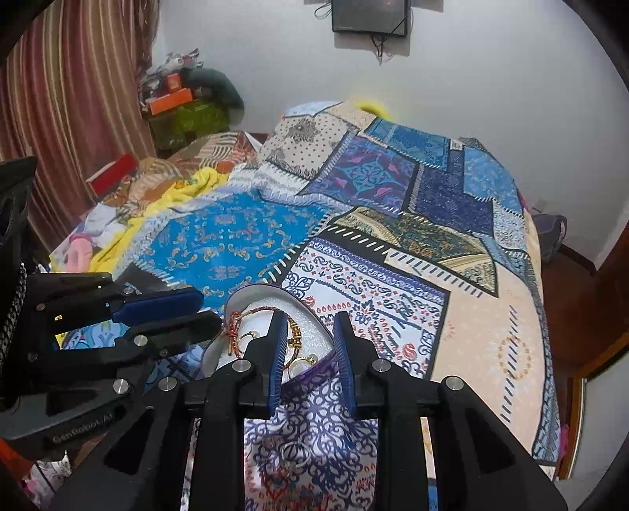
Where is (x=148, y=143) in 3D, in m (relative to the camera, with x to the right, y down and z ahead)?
(-1.202, -0.886, 1.396)

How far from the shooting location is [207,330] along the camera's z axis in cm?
11.8

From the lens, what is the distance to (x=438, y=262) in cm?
26.5

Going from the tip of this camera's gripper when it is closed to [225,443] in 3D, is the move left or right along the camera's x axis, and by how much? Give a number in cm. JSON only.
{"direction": "left", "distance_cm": 2.1}

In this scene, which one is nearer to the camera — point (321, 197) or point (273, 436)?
point (273, 436)

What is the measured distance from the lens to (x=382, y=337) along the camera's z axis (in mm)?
208

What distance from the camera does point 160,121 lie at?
1.238 metres

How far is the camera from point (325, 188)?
0.466 m

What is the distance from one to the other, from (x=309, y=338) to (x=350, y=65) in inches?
56.62

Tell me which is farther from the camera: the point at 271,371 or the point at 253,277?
the point at 253,277

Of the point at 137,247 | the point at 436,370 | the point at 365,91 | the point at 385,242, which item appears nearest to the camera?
the point at 436,370

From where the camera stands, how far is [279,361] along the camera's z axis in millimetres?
85

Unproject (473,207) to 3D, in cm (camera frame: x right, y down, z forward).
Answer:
(38.8, -12.3, 46.0)

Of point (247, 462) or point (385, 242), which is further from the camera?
point (385, 242)

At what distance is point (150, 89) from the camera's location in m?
1.171

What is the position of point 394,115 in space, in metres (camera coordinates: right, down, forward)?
(0.493, -0.819, 1.134)

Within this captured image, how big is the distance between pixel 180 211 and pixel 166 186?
470mm

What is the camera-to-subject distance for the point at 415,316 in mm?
221

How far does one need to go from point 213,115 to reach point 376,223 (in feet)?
5.309

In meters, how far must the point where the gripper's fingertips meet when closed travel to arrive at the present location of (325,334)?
0.047

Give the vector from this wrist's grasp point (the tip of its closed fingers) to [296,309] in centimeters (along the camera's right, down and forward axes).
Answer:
(-0.9, 0.4, 6.6)

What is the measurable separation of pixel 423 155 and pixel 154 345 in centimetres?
72.0

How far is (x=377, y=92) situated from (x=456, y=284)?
1289mm

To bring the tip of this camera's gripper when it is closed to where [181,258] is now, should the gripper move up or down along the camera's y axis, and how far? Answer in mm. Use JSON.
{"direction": "up", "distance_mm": 38}

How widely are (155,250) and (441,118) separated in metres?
1.412

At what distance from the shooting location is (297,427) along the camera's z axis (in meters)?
0.150

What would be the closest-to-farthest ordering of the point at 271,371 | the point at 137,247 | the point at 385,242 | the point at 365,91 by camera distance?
the point at 271,371
the point at 385,242
the point at 137,247
the point at 365,91
